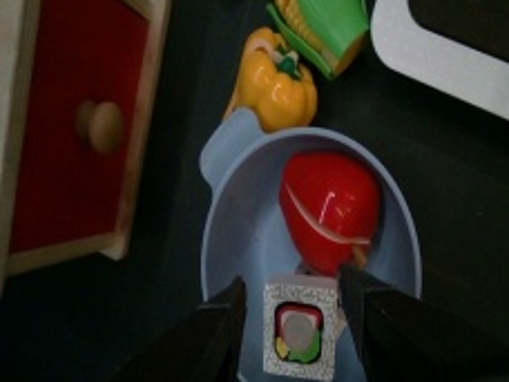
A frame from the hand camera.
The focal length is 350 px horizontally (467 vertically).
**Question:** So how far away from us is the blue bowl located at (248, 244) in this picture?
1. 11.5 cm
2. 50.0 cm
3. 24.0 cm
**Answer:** 3

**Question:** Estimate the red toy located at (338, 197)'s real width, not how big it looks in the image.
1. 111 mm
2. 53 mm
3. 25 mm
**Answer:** 2

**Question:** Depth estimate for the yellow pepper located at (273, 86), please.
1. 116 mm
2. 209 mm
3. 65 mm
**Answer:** 2

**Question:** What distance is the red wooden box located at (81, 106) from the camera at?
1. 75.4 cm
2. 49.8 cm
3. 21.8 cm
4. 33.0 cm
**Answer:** 3

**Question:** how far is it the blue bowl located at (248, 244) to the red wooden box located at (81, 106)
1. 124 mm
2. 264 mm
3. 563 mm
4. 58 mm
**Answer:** 1

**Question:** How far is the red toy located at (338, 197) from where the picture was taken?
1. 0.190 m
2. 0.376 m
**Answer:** 1

